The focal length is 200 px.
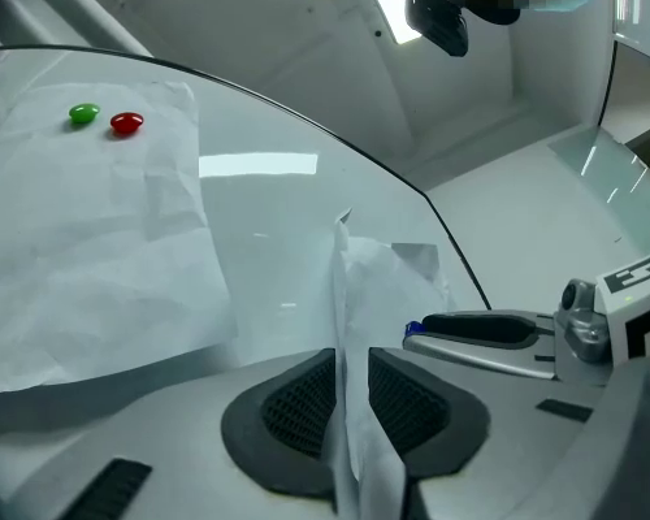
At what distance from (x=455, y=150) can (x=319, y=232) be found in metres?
2.145

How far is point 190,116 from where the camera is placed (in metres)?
0.157

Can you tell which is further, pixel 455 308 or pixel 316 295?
pixel 455 308

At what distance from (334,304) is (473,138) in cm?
230.4

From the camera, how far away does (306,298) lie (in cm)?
12.5

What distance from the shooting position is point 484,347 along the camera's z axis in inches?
3.72

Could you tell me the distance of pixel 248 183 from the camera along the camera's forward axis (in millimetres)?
153

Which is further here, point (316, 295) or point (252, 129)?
point (252, 129)

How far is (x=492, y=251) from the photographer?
0.978 meters

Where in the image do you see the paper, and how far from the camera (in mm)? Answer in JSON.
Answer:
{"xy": [376, 271], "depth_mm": 175}

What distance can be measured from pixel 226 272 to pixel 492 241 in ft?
4.731

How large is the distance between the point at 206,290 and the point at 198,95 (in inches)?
10.39

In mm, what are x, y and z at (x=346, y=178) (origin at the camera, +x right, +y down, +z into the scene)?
(29, -115, 263)

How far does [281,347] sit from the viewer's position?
100mm

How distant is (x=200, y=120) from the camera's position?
0.164 m

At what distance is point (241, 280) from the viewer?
0.109 m

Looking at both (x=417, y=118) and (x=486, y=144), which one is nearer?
(x=486, y=144)

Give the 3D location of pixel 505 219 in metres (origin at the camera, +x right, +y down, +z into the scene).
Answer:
(1.182, -0.268, 0.965)
